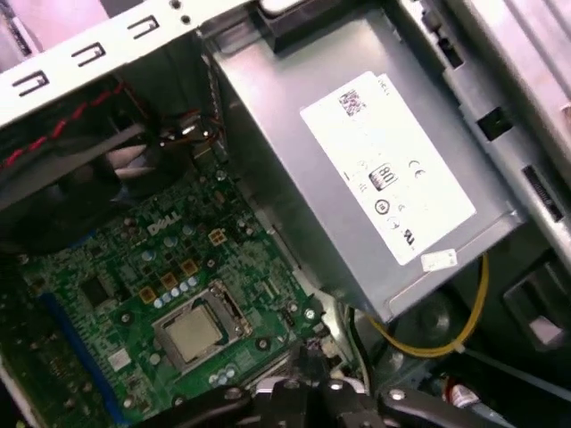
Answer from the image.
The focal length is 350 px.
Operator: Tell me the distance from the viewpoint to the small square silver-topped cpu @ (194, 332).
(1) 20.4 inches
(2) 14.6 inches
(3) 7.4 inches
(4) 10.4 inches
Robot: (4)
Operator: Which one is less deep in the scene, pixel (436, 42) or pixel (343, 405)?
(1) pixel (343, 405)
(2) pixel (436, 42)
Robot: (1)
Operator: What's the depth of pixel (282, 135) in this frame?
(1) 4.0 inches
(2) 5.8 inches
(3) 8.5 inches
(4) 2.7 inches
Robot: (2)
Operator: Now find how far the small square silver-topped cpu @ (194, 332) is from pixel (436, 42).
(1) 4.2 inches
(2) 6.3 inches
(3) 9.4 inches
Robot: (3)
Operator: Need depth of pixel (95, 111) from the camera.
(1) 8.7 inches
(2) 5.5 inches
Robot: (2)
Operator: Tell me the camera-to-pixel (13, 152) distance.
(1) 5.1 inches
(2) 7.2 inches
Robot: (1)
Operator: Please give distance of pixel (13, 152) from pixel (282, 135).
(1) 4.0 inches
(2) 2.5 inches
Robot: (1)
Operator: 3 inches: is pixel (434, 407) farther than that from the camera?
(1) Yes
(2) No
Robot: (1)
